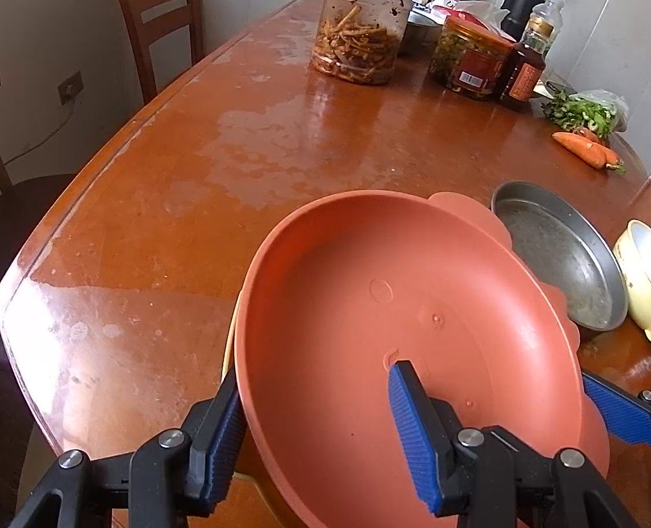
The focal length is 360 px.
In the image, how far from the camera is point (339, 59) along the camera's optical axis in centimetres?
33.6

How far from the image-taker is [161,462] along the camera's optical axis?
64mm

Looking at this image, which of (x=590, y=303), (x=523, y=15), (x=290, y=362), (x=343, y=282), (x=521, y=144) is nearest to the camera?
(x=290, y=362)

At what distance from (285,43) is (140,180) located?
327 mm

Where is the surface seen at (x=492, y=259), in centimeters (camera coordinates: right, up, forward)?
(7.8, 0.3, 15.3)

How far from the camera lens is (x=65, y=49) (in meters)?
0.695

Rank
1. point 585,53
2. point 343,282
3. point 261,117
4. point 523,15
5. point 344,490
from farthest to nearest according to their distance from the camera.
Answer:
point 585,53 → point 523,15 → point 261,117 → point 343,282 → point 344,490

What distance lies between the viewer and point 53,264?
155 mm

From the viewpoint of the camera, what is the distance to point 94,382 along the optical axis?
125 mm

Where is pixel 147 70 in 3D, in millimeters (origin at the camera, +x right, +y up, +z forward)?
(-489, 540, 784)

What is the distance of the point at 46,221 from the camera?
0.559ft

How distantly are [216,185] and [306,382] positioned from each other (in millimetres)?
144

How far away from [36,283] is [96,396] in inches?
3.10

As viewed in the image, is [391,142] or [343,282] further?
[391,142]

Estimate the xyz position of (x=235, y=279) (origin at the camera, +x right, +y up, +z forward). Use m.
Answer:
(-0.045, -0.008, 0.172)

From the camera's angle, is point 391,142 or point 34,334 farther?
point 391,142

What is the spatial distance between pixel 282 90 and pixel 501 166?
0.739 ft

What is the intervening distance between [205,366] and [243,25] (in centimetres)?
125.9

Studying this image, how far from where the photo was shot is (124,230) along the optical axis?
178 mm

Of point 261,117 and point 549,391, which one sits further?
point 261,117

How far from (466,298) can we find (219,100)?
0.260 m

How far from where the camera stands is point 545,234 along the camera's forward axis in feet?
0.815

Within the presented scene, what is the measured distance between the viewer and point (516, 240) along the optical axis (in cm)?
23.3
